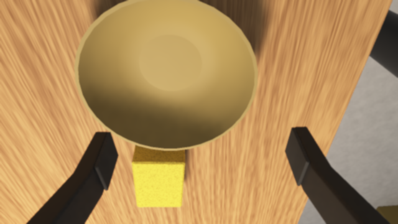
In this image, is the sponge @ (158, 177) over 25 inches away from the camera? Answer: No
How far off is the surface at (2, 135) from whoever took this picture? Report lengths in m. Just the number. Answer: 0.321
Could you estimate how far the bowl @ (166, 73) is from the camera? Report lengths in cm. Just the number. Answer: 27.2
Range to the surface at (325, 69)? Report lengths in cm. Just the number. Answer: 28.5
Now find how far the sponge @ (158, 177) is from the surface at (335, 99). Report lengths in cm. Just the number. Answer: 24.5
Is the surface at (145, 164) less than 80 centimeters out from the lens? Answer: Yes
